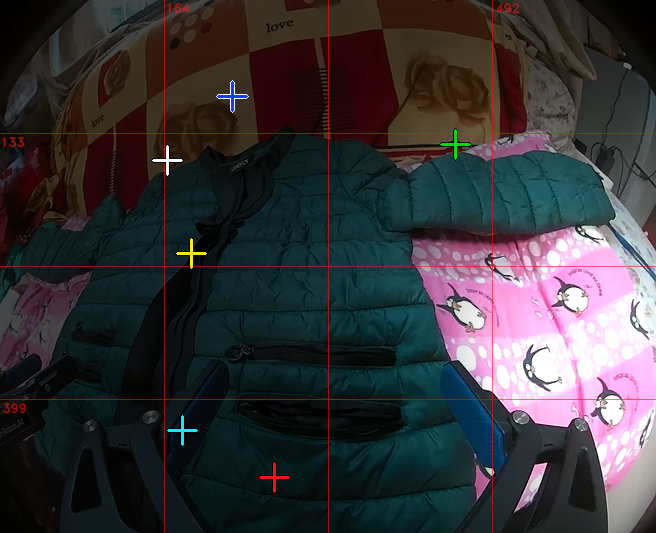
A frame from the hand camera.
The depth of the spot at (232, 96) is 34.4 cm.
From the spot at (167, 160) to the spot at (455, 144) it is 56.5 cm.
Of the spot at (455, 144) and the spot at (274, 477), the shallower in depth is the spot at (274, 477).
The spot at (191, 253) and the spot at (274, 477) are 22.9 cm apart.
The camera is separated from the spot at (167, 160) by 39.8 cm.
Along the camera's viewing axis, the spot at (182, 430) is 6.3 cm out.
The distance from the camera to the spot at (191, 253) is 24.8 cm.
